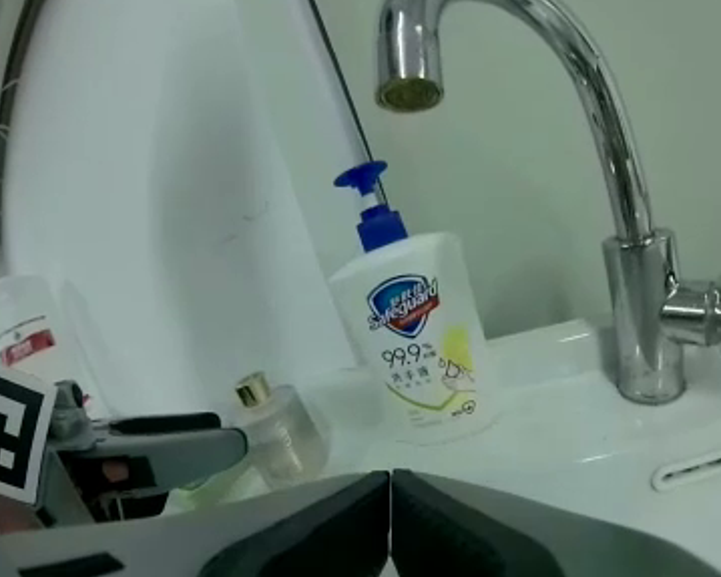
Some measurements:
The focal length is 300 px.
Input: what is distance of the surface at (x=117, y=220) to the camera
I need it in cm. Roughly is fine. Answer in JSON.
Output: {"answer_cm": 49}
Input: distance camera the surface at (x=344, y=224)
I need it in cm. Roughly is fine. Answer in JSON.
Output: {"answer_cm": 36}
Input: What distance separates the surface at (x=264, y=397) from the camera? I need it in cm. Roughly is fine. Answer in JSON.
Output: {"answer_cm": 25}
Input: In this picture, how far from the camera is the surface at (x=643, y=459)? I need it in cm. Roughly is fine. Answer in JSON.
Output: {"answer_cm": 12}
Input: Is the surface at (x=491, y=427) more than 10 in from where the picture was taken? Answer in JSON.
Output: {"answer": false}
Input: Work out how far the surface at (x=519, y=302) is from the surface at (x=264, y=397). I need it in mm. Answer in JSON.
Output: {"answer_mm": 322}
